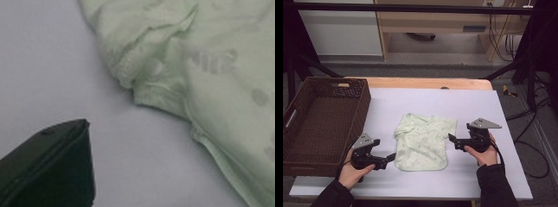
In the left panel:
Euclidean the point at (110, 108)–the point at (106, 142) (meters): 0.021
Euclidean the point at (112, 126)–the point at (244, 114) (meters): 0.062
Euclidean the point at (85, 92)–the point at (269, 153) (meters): 0.097
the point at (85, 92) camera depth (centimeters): 18.8
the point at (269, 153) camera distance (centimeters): 13.9
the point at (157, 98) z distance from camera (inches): 7.0
